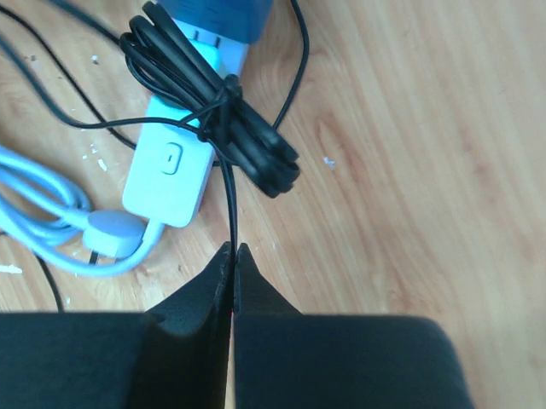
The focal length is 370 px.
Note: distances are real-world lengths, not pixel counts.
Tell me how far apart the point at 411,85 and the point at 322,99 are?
2.28 inches

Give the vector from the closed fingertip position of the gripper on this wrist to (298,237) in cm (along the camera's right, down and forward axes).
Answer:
(3.2, 0.4, 10.2)

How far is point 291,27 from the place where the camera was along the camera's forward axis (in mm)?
235

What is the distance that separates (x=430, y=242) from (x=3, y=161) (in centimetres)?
28.0

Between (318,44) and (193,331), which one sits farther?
(318,44)

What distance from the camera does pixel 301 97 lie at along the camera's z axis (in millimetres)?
240

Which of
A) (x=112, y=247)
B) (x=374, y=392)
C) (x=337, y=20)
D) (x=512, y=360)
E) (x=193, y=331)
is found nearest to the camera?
(x=374, y=392)

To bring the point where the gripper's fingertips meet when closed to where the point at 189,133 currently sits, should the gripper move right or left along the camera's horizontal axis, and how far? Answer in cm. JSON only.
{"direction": "left", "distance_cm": 3.3}

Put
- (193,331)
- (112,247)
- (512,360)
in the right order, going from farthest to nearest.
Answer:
(512,360)
(112,247)
(193,331)

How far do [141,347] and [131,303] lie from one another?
0.238 m

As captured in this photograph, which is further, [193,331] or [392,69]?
[392,69]

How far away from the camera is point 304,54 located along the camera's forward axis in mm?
236

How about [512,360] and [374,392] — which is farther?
[512,360]

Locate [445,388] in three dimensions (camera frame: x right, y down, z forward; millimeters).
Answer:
(14, 15, 31)

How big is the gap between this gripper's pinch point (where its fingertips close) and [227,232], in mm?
102

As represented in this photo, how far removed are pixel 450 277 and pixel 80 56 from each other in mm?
289

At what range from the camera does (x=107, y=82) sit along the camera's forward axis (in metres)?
0.236

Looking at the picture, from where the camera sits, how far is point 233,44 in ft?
0.682

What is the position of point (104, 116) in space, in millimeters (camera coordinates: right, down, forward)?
(-113, -59, 238)

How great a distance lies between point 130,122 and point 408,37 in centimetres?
18.6

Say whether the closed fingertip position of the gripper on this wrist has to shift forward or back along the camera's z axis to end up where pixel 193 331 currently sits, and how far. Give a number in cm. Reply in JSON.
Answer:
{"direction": "back", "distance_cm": 8.9}

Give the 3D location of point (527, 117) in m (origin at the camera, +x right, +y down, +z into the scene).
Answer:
(0.164, -0.056, 0.245)

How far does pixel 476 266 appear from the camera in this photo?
0.256 meters

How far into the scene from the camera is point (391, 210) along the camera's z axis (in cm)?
25.0

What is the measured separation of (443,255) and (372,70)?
0.132 metres

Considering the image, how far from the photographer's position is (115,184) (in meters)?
0.244

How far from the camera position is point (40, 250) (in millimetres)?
202
